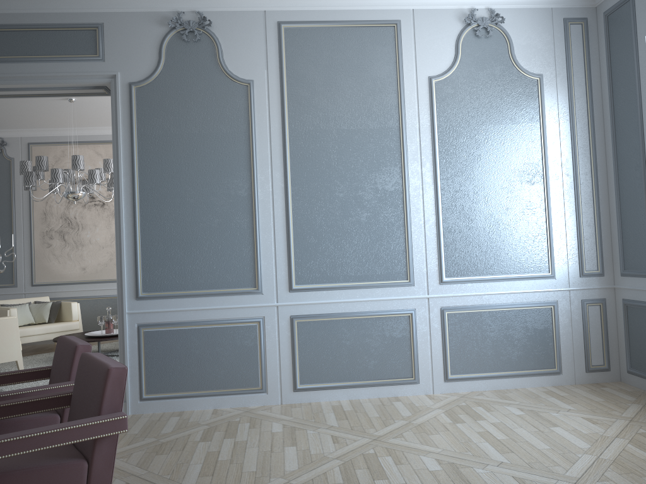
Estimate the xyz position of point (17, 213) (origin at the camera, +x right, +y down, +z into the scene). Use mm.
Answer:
(-3892, -242, 7137)

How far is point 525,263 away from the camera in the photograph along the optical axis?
389 centimetres

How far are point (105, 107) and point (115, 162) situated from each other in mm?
2963

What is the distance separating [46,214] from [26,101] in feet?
5.66

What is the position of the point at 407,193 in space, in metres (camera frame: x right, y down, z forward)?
(0.58, -0.26, 3.83)

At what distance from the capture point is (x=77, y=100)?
598 centimetres

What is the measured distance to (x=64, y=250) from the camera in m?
7.16

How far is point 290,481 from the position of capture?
2438mm

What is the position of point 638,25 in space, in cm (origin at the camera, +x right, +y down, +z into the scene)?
(201, -132, 356)

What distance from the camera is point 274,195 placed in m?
3.76

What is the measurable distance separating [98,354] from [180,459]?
85 cm

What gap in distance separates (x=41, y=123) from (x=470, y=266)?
221 inches

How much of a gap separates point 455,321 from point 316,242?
3.58 feet

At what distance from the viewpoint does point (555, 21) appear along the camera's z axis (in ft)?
13.0

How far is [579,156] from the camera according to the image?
3947mm

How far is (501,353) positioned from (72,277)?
5.54m

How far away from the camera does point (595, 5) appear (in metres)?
4.00

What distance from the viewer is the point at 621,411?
10.5 ft
